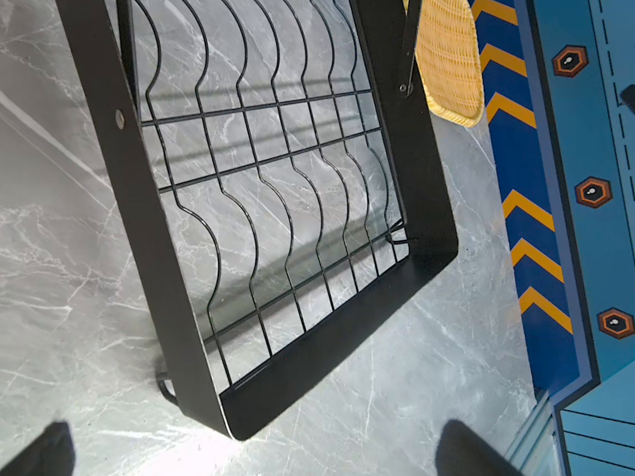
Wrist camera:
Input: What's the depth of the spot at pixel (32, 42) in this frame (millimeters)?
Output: That's 182 mm.
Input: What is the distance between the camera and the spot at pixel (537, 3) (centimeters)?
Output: Maybe 67.2 cm.
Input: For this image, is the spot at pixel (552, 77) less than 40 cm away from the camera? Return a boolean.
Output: false
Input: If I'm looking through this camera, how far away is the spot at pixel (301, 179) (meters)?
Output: That's 0.323 m.
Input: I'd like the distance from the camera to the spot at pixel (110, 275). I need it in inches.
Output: Roughly 8.0 in.
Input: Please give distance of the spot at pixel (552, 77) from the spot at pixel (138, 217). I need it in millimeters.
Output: approx 724 mm
